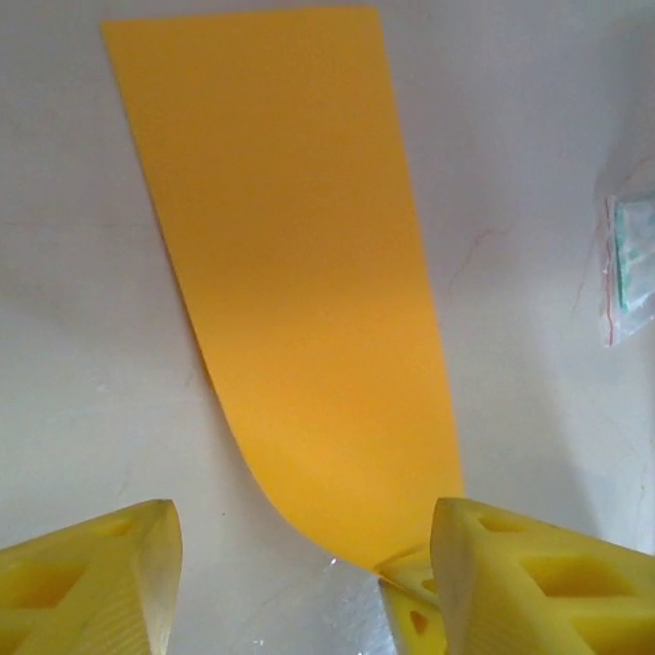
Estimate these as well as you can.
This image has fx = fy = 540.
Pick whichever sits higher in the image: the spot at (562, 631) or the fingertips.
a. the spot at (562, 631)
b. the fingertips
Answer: b
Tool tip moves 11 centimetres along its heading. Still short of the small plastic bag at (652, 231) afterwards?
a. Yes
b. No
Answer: a
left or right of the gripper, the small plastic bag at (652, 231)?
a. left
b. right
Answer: b
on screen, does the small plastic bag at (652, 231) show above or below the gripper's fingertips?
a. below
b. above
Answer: b
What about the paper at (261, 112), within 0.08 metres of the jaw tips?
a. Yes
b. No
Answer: b
